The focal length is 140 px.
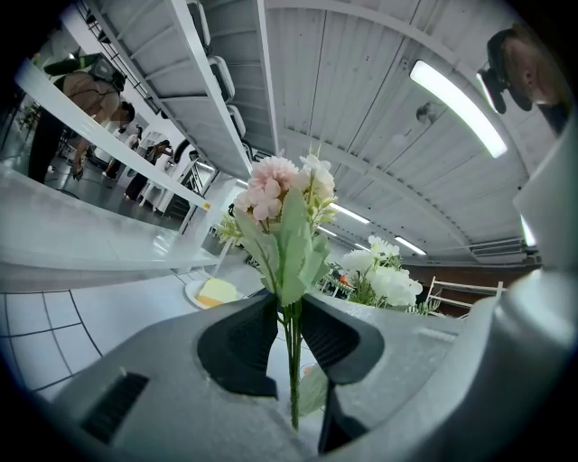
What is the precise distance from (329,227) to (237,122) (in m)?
4.05

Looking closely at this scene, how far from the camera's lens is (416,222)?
2.64 m

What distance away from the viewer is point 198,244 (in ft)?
4.38

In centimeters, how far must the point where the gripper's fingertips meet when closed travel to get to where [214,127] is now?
94.1

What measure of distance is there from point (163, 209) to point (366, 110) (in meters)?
4.59

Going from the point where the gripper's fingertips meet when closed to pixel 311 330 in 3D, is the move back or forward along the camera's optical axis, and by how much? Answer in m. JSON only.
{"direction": "back", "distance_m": 0.030}

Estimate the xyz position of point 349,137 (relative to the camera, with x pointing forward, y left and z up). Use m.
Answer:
(1.831, -0.943, 1.432)

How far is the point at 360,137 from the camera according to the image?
1.72 meters

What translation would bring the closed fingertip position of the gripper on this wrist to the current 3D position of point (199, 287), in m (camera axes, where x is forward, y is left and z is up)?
(0.245, 0.285, -0.131)

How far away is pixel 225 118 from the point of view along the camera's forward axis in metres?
0.55

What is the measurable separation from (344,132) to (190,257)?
250.2 cm

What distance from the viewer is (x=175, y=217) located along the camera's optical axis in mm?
3138

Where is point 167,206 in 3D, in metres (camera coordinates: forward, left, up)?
(2.797, 3.133, 0.554)

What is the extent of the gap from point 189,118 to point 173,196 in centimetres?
319.4

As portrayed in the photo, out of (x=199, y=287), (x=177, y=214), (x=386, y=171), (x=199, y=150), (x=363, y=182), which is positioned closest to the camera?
(x=199, y=287)

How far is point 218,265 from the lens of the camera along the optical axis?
1.27 meters

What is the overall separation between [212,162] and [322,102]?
65.25 inches

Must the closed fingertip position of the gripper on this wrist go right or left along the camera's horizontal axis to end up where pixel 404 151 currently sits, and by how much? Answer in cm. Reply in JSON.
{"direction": "right", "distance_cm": 165.3}

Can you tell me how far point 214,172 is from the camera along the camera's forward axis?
1.45 metres

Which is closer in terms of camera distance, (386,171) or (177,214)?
(386,171)

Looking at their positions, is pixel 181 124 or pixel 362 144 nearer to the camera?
pixel 181 124

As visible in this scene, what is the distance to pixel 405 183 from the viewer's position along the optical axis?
6.506 ft

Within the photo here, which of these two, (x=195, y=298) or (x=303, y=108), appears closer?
(x=195, y=298)

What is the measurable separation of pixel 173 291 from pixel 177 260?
58.2 cm

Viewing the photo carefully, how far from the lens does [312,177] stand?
0.11 meters

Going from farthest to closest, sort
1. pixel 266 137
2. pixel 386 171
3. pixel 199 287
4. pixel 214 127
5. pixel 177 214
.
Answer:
pixel 177 214 > pixel 386 171 > pixel 266 137 > pixel 214 127 > pixel 199 287

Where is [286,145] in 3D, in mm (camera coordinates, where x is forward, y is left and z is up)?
(2703, 60, 1786)
